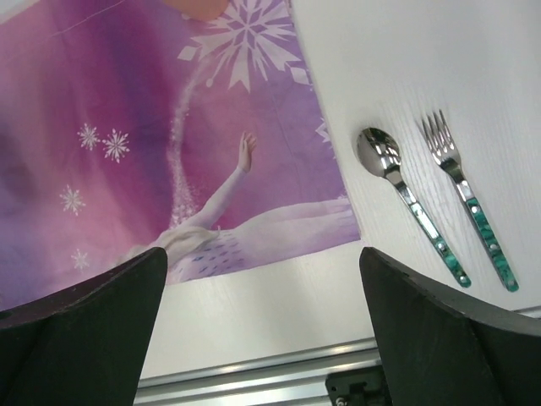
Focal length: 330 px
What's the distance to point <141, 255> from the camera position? 5.0 inches.
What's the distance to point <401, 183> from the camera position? 14.5 inches.
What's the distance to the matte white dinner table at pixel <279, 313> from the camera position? 17.1 inches.
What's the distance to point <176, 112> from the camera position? 16.2 inches.
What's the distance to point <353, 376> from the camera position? 16.6 inches.
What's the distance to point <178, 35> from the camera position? 15.5 inches.
